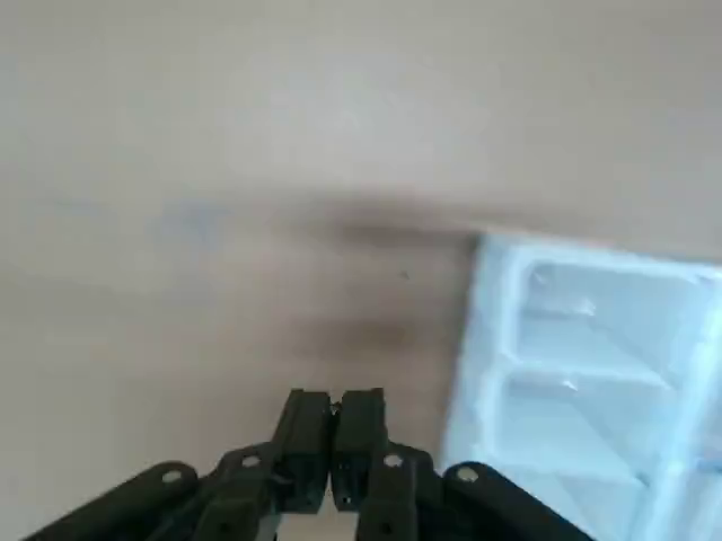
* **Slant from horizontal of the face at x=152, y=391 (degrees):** 0
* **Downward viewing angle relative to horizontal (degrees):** 78
